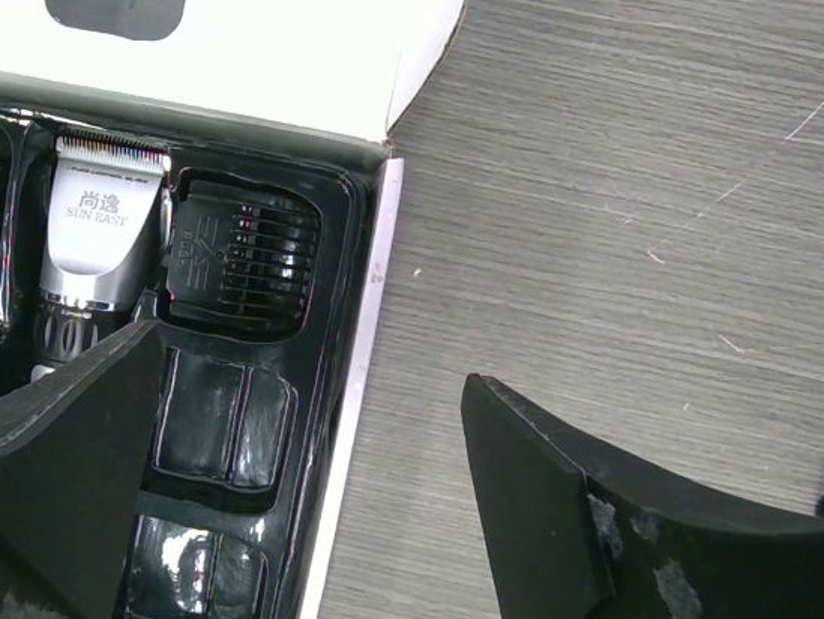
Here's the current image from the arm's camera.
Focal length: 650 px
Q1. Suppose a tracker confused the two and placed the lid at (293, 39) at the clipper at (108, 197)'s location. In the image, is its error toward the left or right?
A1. left

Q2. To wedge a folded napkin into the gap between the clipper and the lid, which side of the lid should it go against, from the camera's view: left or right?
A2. left

